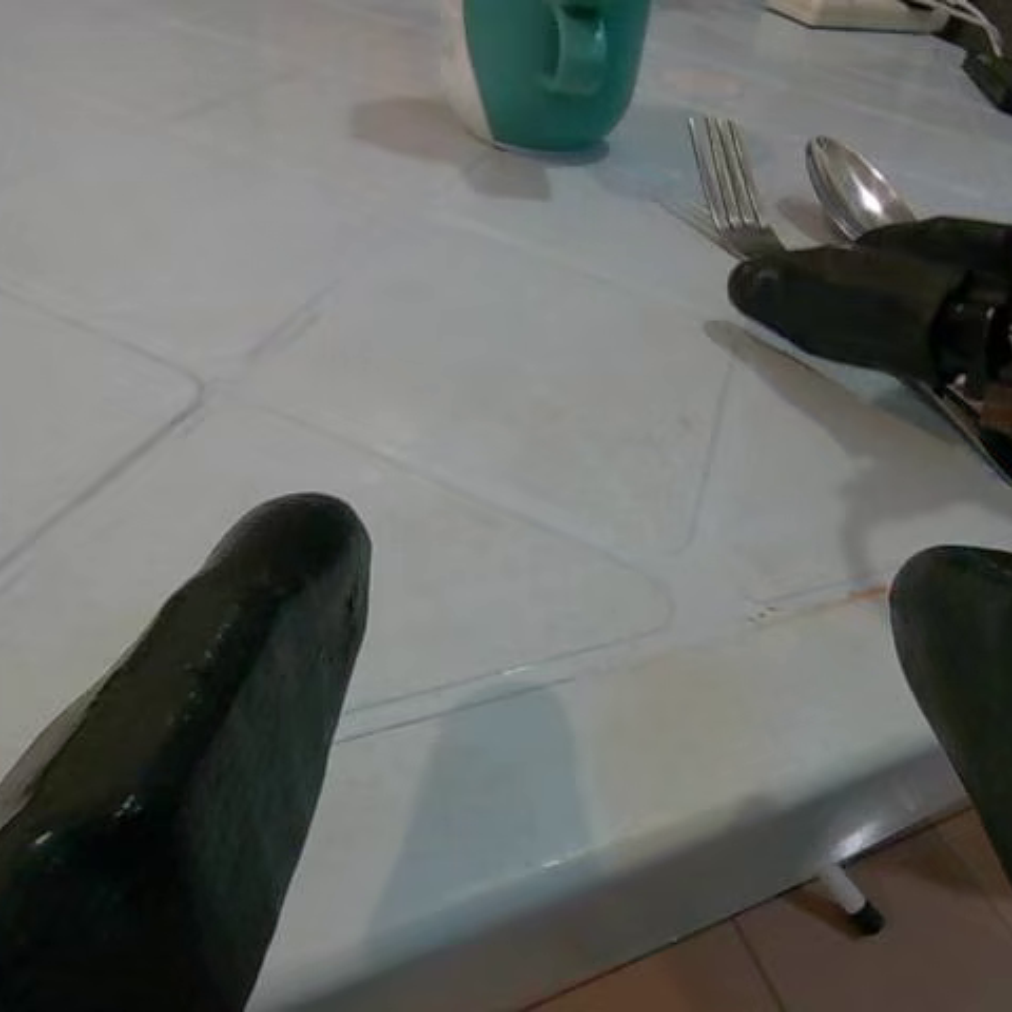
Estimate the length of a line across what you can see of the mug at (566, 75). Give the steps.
Actual size: about 7.5 cm
Endpoints: (443, 75), (635, 75)
Apparent size = 635 - 443 = 192 px
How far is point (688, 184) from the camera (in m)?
0.335
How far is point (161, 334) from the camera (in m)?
0.207
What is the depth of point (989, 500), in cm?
20.7
